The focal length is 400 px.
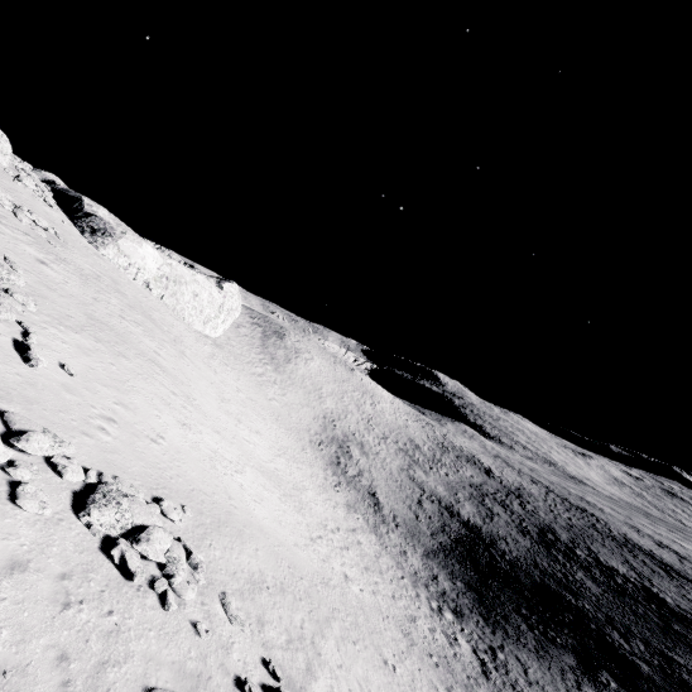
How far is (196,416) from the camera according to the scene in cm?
2464

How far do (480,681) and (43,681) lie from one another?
27098 millimetres

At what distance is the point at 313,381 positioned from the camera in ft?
228

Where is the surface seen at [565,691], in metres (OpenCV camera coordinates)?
(15.19, 24.05, 27.52)

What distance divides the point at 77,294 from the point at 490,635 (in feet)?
127

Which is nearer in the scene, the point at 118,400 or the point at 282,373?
the point at 118,400

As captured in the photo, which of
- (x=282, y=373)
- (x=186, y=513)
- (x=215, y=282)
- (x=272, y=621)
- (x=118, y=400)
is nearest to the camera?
(x=272, y=621)

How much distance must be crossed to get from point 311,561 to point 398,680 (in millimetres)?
7306

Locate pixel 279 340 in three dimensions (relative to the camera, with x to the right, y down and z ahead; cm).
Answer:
(-1236, -85, 7469)

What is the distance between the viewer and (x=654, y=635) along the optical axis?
40.5 metres

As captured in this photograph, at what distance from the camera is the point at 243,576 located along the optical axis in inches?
578

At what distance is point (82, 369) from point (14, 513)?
9.56 metres

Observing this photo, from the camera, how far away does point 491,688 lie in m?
24.0

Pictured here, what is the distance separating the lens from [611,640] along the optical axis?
37.1m

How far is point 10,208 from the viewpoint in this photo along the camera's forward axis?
85.4 ft

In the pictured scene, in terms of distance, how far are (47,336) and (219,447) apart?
1120 centimetres

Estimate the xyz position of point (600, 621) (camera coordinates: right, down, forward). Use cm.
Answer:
(2552, 2782, 4010)

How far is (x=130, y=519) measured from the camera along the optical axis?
11267 mm

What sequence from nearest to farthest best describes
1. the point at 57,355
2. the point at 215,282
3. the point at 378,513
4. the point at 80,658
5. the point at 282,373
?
the point at 80,658, the point at 57,355, the point at 378,513, the point at 215,282, the point at 282,373

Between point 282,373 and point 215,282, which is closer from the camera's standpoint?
point 215,282

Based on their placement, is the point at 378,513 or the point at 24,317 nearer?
the point at 24,317

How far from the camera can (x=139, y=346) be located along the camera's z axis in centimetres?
2544

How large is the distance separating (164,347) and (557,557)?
54.8 meters
